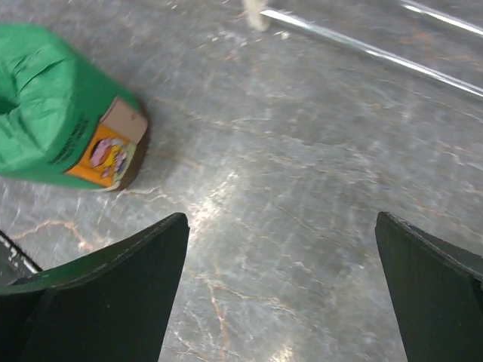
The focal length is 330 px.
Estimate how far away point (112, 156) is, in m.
0.271
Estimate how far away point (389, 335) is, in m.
0.279
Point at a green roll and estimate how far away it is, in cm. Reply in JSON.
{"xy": [42, 98], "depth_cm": 21.6}
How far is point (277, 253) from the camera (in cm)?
29.7
